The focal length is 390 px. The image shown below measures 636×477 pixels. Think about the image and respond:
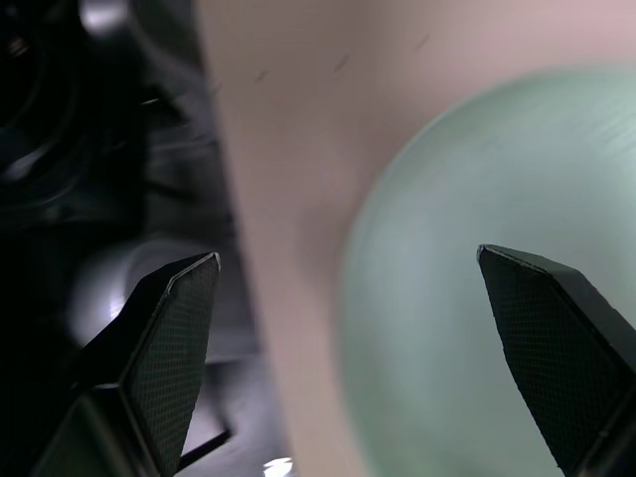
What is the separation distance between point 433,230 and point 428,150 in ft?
0.110

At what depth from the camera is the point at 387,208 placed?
0.158 meters

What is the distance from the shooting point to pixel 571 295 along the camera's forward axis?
6.8cm

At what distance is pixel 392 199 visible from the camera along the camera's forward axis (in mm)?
158

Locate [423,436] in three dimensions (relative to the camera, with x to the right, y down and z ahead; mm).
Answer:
(39, 70, 139)

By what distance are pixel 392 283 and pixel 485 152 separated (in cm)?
6.6

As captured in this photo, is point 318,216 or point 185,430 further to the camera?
point 318,216

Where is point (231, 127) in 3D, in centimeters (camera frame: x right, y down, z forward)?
(-3.7, -5.0, 17.6)

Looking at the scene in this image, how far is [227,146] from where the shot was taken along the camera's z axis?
0.174 m

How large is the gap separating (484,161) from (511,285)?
0.287 ft

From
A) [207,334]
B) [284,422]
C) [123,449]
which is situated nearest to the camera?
[123,449]

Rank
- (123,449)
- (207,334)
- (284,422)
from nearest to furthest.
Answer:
(123,449) → (207,334) → (284,422)

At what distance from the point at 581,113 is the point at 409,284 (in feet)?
0.336

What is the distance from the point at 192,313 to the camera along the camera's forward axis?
82 mm

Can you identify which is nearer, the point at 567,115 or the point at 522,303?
the point at 522,303

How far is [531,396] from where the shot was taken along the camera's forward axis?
79 mm

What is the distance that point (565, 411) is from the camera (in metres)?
0.068

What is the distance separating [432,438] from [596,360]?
9.3cm

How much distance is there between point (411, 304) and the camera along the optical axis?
15.0 cm

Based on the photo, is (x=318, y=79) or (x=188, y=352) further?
(x=318, y=79)

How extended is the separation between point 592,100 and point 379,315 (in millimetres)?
127

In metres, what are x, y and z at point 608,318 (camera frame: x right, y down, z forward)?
(0.049, 0.013, 0.064)

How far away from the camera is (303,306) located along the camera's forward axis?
0.155m
